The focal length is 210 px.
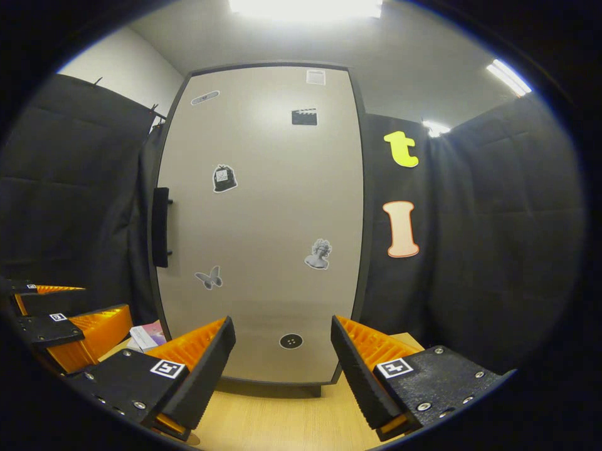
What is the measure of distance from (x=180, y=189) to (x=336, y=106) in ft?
1.040

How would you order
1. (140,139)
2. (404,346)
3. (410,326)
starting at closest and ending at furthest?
(404,346) < (410,326) < (140,139)

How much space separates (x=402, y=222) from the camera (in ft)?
2.815

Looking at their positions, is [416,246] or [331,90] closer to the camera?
[331,90]

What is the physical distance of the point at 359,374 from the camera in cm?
7.2

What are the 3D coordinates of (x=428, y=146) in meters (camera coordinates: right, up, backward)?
(0.658, 0.452, -0.793)

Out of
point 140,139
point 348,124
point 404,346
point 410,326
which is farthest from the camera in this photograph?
point 140,139

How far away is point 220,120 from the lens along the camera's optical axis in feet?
0.964

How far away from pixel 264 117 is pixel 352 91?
0.576 ft

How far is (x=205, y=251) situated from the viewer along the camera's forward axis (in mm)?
294

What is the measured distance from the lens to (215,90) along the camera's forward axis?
0.294 m

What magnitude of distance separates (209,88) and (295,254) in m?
0.423

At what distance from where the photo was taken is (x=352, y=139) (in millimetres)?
287

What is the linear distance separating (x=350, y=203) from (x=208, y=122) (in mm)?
300

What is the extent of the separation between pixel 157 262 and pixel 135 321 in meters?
0.884

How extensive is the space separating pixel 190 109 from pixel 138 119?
3.649 ft

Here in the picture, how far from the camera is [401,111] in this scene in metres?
0.948

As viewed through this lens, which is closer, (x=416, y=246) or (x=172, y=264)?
(x=172, y=264)

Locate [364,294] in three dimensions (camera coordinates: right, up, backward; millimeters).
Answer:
(104, -125, -294)

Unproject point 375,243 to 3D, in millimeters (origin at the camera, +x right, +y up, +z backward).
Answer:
(375, -98, -945)

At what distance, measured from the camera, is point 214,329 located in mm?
119

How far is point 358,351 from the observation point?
9.1cm

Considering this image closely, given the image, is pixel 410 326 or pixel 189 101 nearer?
pixel 189 101
